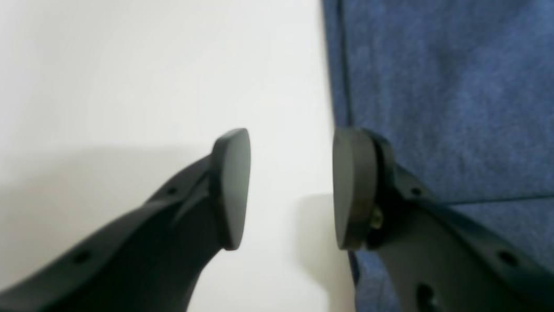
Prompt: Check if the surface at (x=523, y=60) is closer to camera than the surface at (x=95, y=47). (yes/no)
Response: Yes

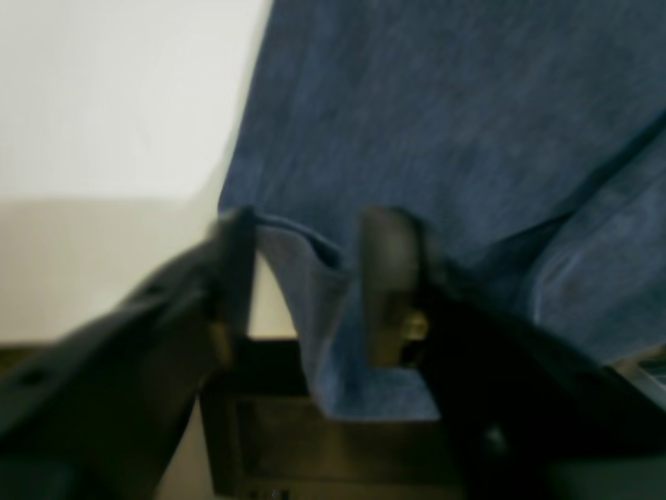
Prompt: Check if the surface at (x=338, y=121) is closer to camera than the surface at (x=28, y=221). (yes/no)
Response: Yes

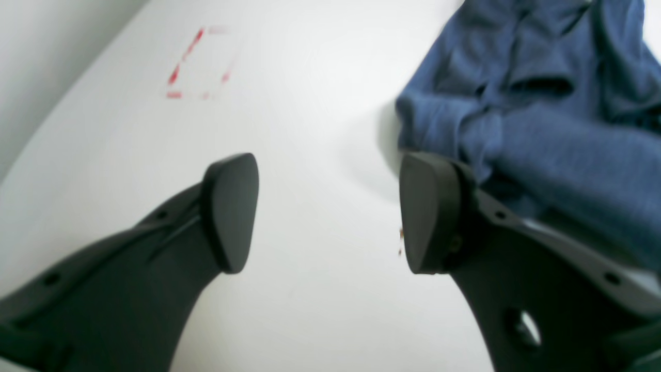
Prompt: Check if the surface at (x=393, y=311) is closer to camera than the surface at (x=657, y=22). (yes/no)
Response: Yes

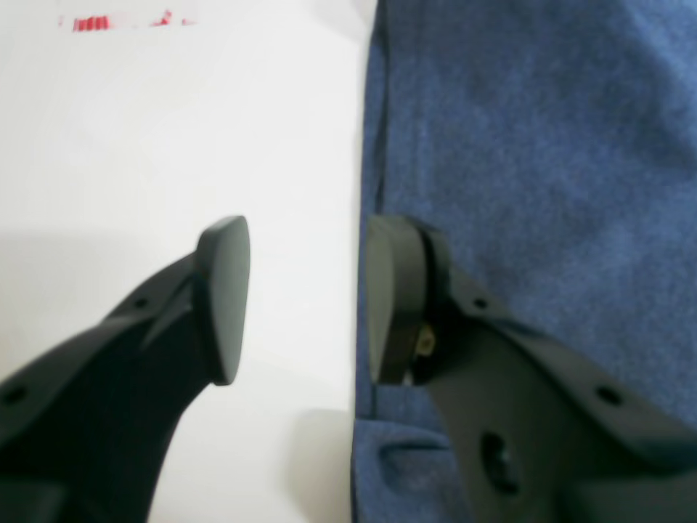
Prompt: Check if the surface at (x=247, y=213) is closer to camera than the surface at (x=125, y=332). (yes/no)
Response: No

